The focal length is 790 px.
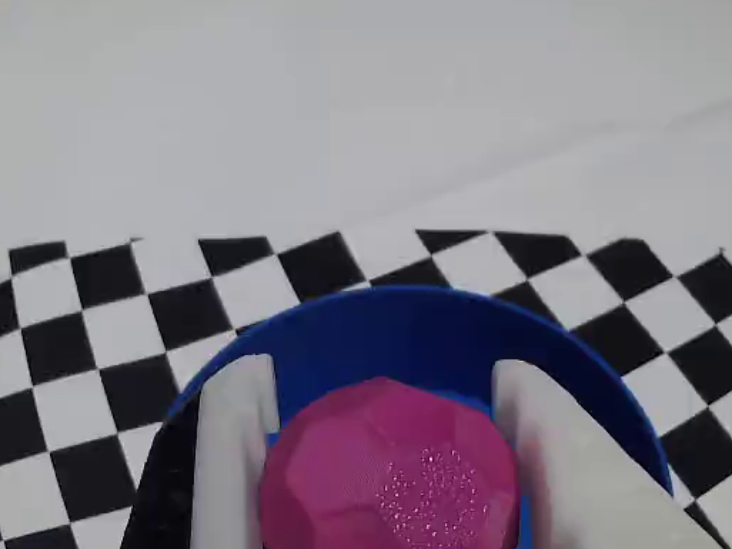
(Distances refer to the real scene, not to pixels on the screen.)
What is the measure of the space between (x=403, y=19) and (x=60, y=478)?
22.1 centimetres

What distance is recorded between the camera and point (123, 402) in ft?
0.63

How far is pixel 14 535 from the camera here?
163mm

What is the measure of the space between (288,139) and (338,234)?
0.154 feet

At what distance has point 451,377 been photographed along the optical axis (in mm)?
188

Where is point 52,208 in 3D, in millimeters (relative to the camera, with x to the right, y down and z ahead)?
(-104, -21, 237)

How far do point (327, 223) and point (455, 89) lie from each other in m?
0.08

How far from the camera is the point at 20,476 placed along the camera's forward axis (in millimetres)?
173

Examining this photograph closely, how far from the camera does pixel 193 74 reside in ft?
0.93

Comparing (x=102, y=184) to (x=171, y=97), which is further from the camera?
(x=171, y=97)

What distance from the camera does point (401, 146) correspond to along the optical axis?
0.833ft

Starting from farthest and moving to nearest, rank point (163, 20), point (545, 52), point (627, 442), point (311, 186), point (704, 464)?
1. point (163, 20)
2. point (545, 52)
3. point (311, 186)
4. point (704, 464)
5. point (627, 442)

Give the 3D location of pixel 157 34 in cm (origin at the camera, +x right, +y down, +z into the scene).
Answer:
(-8.9, -9.9, 30.3)

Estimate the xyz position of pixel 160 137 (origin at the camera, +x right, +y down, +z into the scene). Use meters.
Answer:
(-0.072, -0.047, 0.260)

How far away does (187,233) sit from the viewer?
23.3 cm

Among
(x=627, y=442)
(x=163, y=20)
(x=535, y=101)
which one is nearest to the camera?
(x=627, y=442)

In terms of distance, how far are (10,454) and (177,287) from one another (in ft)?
0.23

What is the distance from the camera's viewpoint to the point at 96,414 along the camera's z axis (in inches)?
7.42

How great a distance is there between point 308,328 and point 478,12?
191mm

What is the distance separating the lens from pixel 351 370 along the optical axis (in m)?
0.19

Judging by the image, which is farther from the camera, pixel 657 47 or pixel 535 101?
pixel 657 47

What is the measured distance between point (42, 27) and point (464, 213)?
218 millimetres

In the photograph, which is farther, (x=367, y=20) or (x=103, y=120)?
(x=367, y=20)
